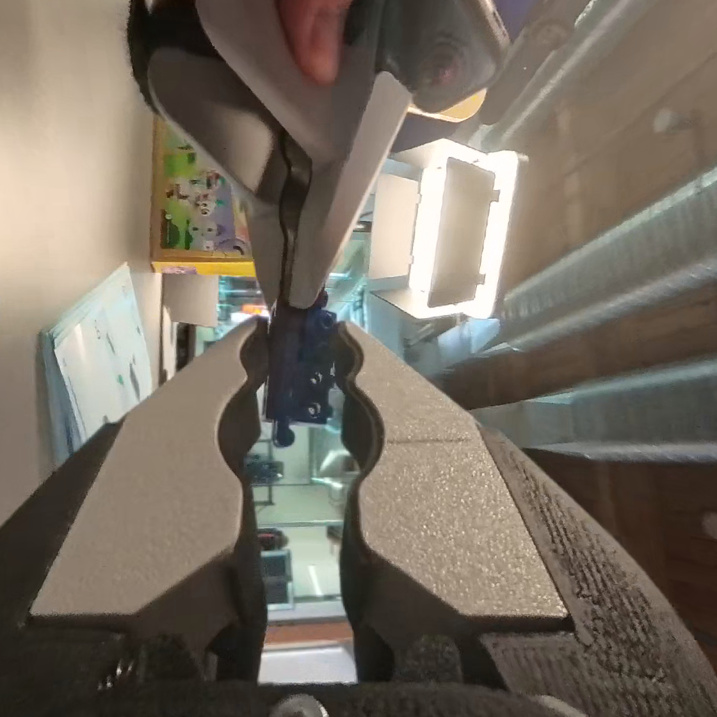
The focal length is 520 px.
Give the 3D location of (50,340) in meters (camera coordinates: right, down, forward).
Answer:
(-0.114, -0.007, 0.178)

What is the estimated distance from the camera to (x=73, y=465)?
0.08 m

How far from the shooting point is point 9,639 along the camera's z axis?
0.186ft

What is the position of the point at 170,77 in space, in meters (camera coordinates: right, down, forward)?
(-0.052, -0.076, 0.137)

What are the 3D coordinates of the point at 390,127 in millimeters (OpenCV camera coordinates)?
(7, -62, 141)

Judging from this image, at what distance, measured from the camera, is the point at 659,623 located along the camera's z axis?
0.220 feet

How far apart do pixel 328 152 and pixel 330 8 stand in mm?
32

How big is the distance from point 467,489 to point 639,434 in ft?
9.65

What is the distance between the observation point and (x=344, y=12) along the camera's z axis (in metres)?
0.13

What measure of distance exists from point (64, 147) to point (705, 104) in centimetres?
347.6

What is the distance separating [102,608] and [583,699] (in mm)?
57

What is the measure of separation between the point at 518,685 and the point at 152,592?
0.147 ft

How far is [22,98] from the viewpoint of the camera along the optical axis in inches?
6.37

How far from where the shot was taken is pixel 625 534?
3.31m

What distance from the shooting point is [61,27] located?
200 millimetres

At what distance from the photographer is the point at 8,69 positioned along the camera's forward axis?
0.493 ft

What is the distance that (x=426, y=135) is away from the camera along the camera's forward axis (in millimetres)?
1650
